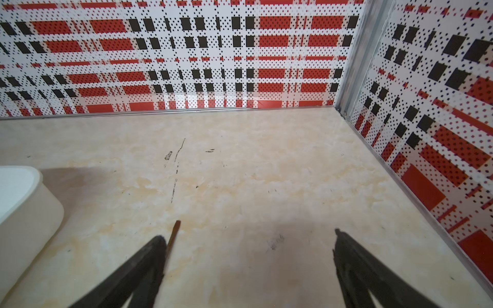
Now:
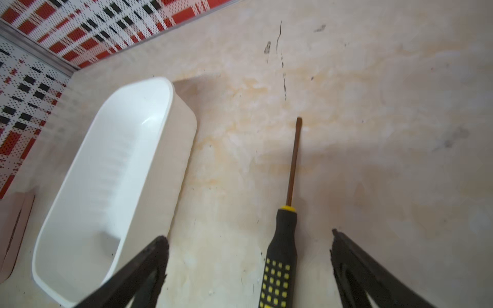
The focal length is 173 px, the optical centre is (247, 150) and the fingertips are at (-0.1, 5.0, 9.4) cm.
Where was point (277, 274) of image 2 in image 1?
out of view
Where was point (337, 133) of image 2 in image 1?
[205, 237]
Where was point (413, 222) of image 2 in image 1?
out of view
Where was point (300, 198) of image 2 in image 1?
out of view
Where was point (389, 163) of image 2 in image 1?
[238, 265]
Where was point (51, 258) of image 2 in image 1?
out of view
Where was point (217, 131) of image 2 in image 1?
[87, 231]
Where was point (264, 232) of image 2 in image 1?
out of view
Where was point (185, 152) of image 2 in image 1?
[24, 259]
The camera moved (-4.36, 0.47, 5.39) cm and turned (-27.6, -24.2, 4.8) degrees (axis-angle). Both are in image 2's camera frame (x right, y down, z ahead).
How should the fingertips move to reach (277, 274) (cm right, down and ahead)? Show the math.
Match in image 1: out of view, so can't triangulate
Depth by eye ≈ 14.5 cm
Right of the camera ≈ 2.5 cm
Down from the camera ≈ 9.7 cm
Offset = (right, down, depth) - fingertips = (2.5, 9.7, 14.5) - (-0.1, 5.0, 9.4) = (2.6, 4.7, 5.1) cm
If I closed now, would that point be between the fingertips? no
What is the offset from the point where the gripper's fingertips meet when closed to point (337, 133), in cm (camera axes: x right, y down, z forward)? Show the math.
Match in image 1: (205, 237)
Lens distortion: small
Without the rotation = (205, 237) rotated by (27.6, 24.2, -4.8) degrees = (284, 146)
Disparity in x = 284 - 337 = -53 px
Pixels from centre = 284 - 247 = 37 px
Depth = (focal length · move right - pixels from centre · move ahead) / disparity = (173 · (-4.36) - 37 · 5.39) / (-53) = (-754.28 - 199.43) / (-53) = -953.71 / (-53) = 18.0 cm
Right of the camera ≈ 9.3 cm
Down from the camera ≈ -1.6 cm
Offset = (right, down, depth) - fingertips = (9.3, -1.6, 18.0) - (-0.1, 5.0, 9.4) = (9.4, -6.6, 8.6) cm
If I closed now, would that point be between the fingertips? no
